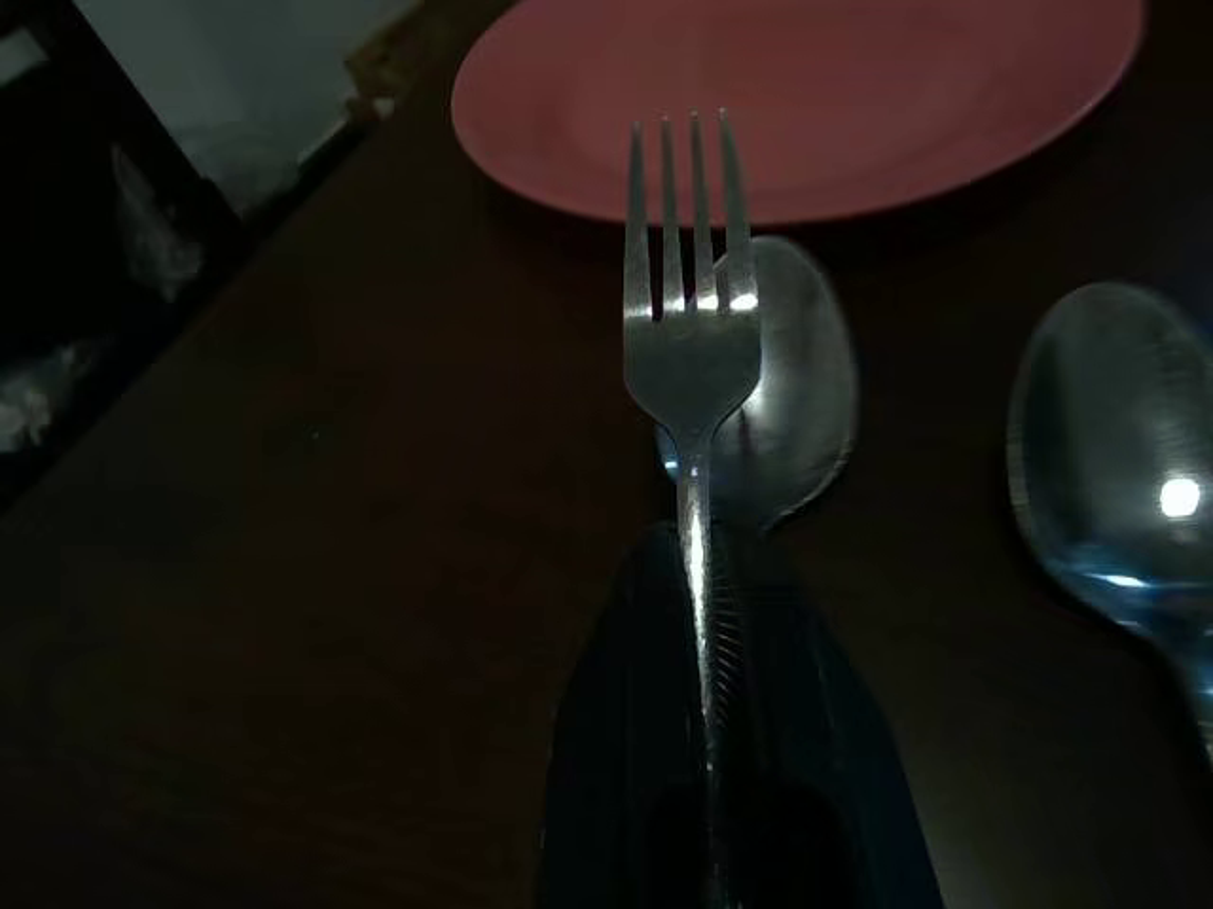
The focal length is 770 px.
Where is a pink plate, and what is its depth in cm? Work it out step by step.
Position in the image: (916, 103)
Edges: (452, 111), (1086, 111)
Size in pixels = 1086 - 452 = 634 px
True size: about 17.7 cm
Distance = focal length * true size / size in pixels = 770 * 17.7 / 634 = 21.5 cm
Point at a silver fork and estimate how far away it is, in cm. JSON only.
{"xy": [692, 358], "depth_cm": 12.6}
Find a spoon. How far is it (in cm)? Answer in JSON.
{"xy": [1109, 430], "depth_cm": 12.1}
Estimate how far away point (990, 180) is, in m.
0.175
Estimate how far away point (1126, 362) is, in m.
0.126
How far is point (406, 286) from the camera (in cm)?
21.5
